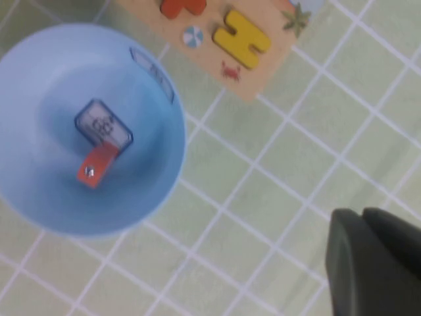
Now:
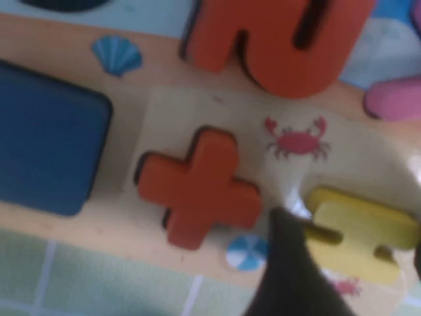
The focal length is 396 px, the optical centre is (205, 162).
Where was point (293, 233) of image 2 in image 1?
on the gripper
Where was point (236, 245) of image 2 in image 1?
[189, 30]
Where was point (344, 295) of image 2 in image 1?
[232, 78]
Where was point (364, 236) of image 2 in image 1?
[246, 36]
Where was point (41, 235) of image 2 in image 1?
out of view
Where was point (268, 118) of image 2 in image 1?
out of view
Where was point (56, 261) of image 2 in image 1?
[106, 11]
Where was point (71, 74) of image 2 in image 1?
out of view
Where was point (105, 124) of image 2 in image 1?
out of view
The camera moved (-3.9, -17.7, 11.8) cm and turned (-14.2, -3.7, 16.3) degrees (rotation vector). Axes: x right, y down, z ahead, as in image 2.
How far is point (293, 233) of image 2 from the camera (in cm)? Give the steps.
Match in image 1: it moves with the camera, so can't triangulate
Depth by eye ≈ 9.8 cm
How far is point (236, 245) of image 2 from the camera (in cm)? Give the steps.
Match in image 1: (189, 30)
Lens distortion: small
Without the rotation = (189, 30) rotated by (14.2, 3.7, -16.3) degrees = (158, -82)
Shift in y = -82 − 245 = -327 px
Pixels from centre = -82 − 162 = -244 px
Depth = (focal length × move down − pixels from centre × move ahead) ÷ shift = (396 × (-17.7) − (-244) × 11.8) ÷ (-327) = (-7009.2 − (-2879.2)) ÷ (-327) = -4130 ÷ (-327) = 12.6 cm
